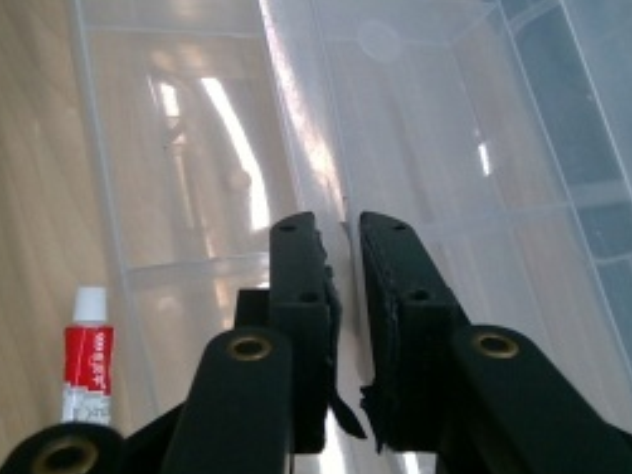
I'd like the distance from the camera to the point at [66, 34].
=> It's about 11.4 inches away.
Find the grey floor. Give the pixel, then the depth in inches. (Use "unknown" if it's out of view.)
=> unknown
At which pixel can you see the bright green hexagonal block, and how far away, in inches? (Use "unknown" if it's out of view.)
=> unknown
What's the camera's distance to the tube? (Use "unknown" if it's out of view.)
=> About 9.1 inches.
